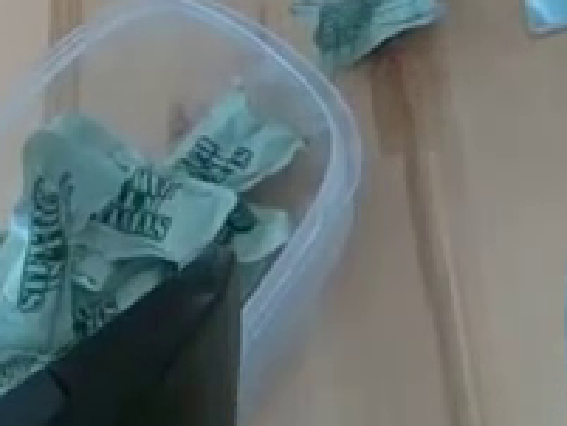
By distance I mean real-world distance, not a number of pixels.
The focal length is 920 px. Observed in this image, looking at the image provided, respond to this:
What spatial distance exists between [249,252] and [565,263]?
0.081 m

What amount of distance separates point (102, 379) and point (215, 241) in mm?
169

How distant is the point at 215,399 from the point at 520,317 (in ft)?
0.512

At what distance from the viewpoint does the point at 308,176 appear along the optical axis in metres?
0.262

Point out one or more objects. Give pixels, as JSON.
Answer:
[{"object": "glossy clear plastic tub", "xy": [317, 193]}]

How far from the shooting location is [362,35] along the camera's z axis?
0.870 feet

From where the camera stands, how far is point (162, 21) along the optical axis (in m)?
0.298

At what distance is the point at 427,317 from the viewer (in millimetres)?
240

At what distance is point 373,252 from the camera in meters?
0.250

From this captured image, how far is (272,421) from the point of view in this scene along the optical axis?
244 mm

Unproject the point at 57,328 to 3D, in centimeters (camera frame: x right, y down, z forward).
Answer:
(-5.5, 2.8, 22.9)

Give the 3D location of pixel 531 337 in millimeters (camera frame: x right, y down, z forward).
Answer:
(62, 31, 231)

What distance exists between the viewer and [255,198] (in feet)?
0.861

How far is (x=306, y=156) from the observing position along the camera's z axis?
26.4 cm

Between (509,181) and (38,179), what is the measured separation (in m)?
0.124
